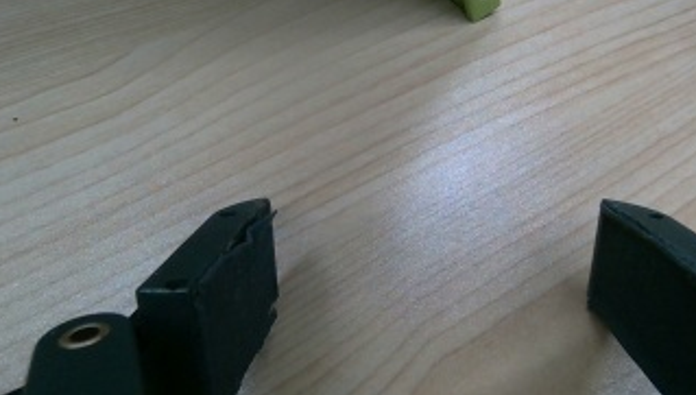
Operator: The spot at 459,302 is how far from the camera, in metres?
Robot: 0.101
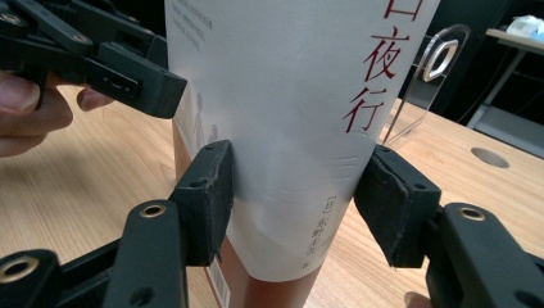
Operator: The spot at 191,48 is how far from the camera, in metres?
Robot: 0.119
